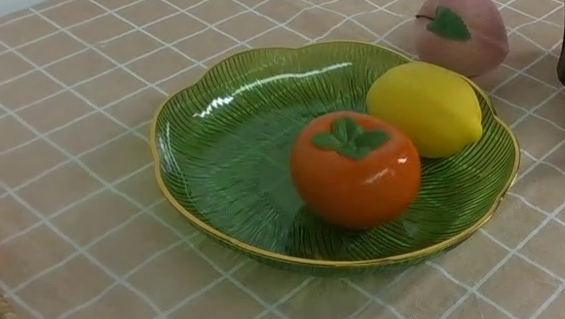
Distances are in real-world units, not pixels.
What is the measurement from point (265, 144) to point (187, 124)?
0.058 meters

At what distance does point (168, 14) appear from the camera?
0.810 m

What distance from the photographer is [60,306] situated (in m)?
0.527

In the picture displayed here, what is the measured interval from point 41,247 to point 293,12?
35.7cm

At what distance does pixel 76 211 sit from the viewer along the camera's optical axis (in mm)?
592

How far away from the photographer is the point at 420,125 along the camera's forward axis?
0.596 metres

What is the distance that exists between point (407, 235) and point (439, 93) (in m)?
0.103

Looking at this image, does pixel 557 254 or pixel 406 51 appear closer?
pixel 557 254

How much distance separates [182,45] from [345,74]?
0.537 feet

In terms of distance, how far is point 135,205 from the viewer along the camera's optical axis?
1.961ft

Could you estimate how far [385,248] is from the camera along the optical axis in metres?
0.555

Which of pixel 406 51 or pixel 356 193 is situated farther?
pixel 406 51

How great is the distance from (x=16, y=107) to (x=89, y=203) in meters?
0.131

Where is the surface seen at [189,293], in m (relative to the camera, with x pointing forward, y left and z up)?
(0.534, 0.054, -0.078)

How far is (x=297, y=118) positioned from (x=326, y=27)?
168mm

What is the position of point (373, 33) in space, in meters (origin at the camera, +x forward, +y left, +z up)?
(0.795, -0.083, 0.115)

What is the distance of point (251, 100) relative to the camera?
660 mm

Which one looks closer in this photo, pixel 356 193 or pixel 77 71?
pixel 356 193

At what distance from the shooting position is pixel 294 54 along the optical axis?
67.9cm

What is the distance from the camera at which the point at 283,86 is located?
67.2cm

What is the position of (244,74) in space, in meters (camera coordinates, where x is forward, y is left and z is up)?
(0.664, 0.029, 0.064)
